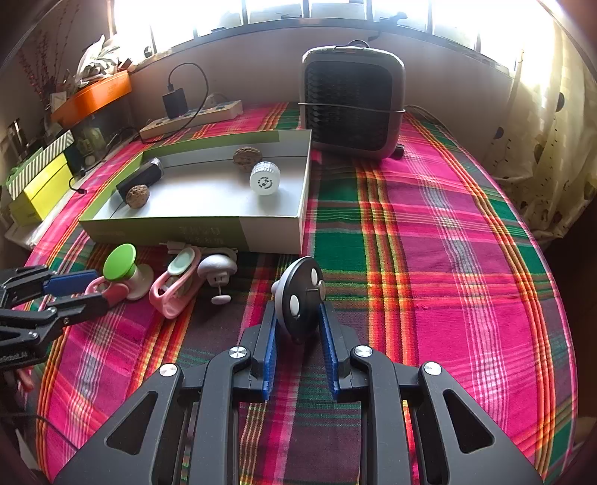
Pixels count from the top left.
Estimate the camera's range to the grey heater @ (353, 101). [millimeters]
about 197 millimeters
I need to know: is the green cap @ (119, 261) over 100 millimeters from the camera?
yep
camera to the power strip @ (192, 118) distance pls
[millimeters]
about 374 millimeters
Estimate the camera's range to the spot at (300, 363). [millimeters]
about 115 millimeters
